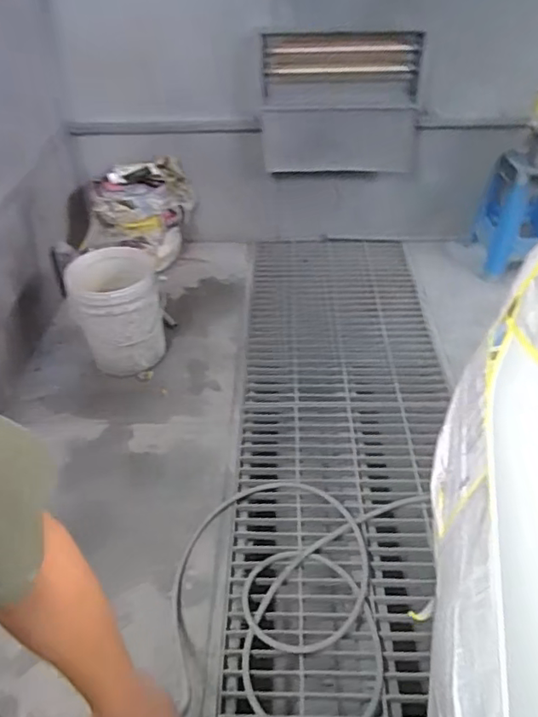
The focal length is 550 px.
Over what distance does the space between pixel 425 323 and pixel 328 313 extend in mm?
386

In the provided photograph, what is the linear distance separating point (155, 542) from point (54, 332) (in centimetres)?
91.5

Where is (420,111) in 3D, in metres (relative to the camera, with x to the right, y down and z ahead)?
(0.596, -0.975, 2.183)

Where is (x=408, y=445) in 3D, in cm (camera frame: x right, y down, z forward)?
(42.2, 26.4, 167.7)

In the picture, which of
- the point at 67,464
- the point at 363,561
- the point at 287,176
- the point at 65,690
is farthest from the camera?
the point at 287,176

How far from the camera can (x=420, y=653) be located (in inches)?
48.80

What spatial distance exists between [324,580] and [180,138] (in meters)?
1.662

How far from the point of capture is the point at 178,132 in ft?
6.950

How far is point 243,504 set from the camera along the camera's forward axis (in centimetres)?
153.1

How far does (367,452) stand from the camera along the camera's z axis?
1675mm

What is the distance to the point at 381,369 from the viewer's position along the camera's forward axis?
1933 millimetres

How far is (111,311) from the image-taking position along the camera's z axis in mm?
1664

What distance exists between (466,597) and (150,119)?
1975 millimetres

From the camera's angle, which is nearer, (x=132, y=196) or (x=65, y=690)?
(x=65, y=690)

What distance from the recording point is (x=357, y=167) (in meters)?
2.234

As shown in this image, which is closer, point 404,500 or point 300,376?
point 404,500

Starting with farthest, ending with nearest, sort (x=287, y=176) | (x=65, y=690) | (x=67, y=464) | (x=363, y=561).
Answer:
(x=287, y=176) → (x=67, y=464) → (x=363, y=561) → (x=65, y=690)

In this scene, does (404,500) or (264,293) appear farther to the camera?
(264,293)

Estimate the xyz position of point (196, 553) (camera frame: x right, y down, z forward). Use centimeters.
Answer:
(-18.6, 49.9, 141.5)

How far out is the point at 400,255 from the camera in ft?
7.931

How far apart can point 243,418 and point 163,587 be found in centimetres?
58.6

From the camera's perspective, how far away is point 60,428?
5.508 ft

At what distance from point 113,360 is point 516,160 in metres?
1.743
